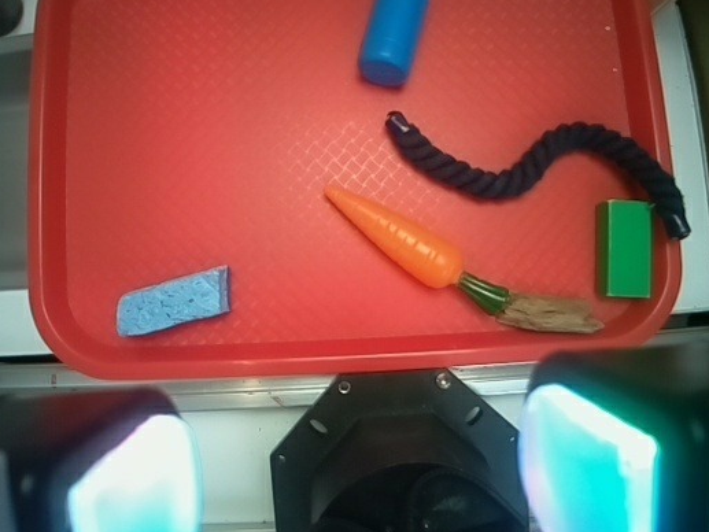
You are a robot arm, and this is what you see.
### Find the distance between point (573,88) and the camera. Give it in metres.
0.294

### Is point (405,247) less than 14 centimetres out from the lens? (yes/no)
no

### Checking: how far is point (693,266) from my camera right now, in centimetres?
29.4

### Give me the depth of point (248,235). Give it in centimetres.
29.1

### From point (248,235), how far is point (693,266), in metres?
0.300

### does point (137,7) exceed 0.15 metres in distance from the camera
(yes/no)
yes

